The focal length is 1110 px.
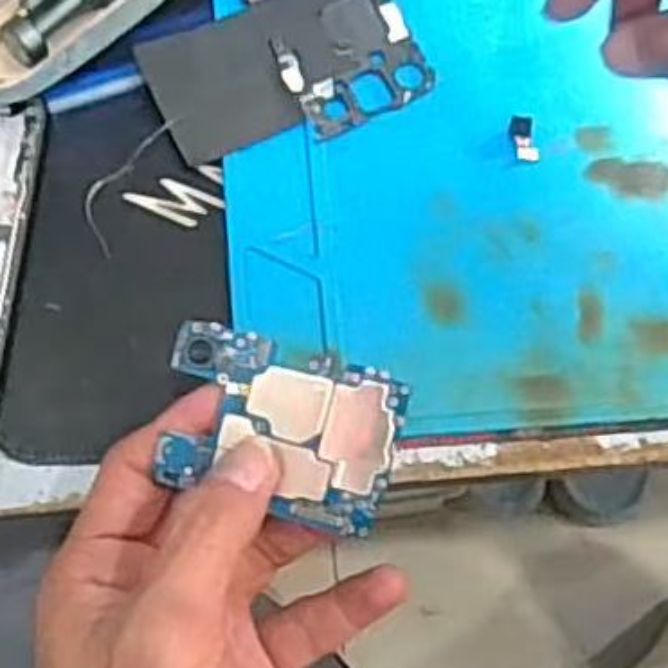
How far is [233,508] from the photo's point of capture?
0.940ft

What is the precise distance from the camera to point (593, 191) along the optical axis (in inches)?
15.20

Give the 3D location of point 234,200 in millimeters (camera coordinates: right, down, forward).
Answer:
(-34, -46, 380)

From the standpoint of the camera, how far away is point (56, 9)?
38.7 cm

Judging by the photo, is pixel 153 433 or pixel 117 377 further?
pixel 117 377

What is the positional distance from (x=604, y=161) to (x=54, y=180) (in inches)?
7.49

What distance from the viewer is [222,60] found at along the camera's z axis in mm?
394

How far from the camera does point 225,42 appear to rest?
0.397 metres

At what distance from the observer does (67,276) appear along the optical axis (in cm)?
37.2

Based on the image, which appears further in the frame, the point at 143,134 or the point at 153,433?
the point at 143,134

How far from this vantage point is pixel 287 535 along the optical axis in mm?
334

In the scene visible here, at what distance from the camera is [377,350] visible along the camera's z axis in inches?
14.36

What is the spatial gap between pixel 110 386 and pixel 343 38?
150 millimetres

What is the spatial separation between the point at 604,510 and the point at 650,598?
91 millimetres

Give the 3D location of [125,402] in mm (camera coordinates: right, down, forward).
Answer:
(-70, 23, 363)

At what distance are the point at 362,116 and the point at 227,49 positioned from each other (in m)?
0.054

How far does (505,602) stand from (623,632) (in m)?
0.113

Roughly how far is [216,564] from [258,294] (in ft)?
0.377

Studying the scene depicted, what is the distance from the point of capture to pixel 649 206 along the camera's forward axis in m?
0.386

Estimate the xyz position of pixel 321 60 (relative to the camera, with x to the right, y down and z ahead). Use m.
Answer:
(-0.005, -0.098, 0.397)
